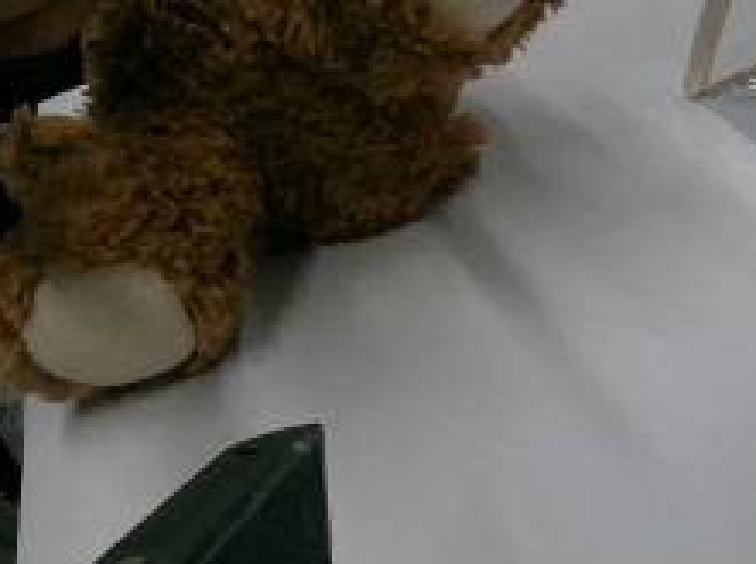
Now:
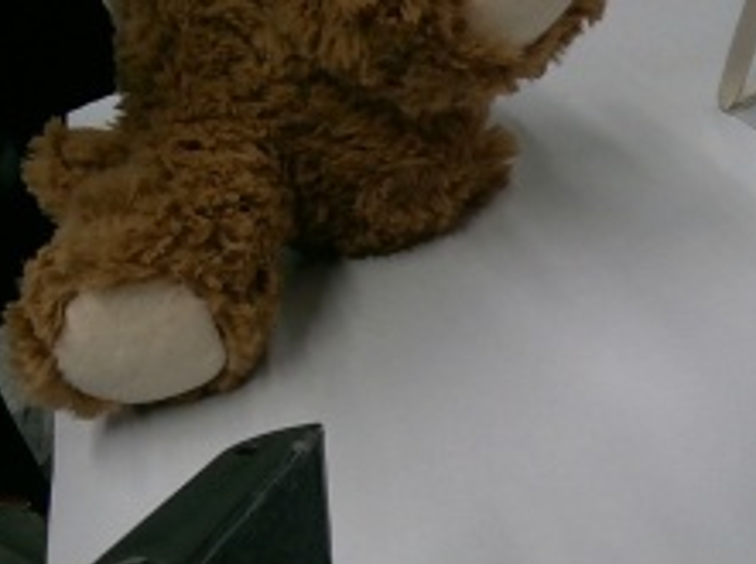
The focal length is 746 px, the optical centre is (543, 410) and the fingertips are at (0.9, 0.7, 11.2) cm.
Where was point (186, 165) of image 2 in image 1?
[153, 149]
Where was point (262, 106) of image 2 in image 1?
[229, 92]
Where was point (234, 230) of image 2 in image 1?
[202, 214]
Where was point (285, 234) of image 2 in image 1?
[255, 218]
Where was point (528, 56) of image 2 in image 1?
[491, 42]
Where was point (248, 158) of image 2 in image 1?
[216, 143]
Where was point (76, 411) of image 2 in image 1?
[47, 394]
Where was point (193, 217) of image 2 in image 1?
[161, 200]
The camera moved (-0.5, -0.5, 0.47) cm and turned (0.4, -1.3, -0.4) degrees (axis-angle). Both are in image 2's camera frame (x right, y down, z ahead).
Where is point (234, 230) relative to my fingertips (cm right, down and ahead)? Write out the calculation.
Match in image 1: (202, 214)
Lens distortion: small, but there's too little parallax to triangulate reliably
Estimated depth ≈ 23.3 cm
Right of the camera = (x - centre x) · depth / focal length = (234 - 543) · 23.3 / 746 = -9.7 cm
Down from the camera = (y - centre y) · depth / focal length = (230 - 410) · 23.3 / 746 = -5.6 cm
From the fingertips = (right, down, depth) - fingertips = (-9.7, -5.6, 23.3) - (0.9, 0.7, 11.2) = (-10.6, -6.3, 12.1) cm
Between the fingers? no
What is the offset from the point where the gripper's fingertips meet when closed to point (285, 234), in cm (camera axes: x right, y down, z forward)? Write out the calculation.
Match in image 1: (255, 218)
Lens distortion: small
With the camera's turn undone = (255, 218) rotated by (-0.4, 1.3, 0.4) degrees = (276, 223)
Parallax in y = 223 - 234 = -11 px
Pixels from centre = 223 - 410 = -187 px
Depth = (focal length · move down - pixels from centre · move ahead) / parallax = (746 · (-0.5) - (-187) · 0.47) / (-11) = (-373 - (-87.89)) / (-11) = -285.11 / (-11) = 25.9 cm
Right of the camera = (x - centre x) · depth / focal length = (285 - 543) · 25.9 / 746 = -9.0 cm
Down from the camera = (y - centre y) · depth / focal length = (234 - 410) · 25.9 / 746 = -6.1 cm
From the fingertips = (right, down, depth) - fingertips = (-9.0, -6.1, 25.9) - (0.9, 0.7, 11.2) = (-9.9, -6.8, 14.7) cm
Between the fingers? no
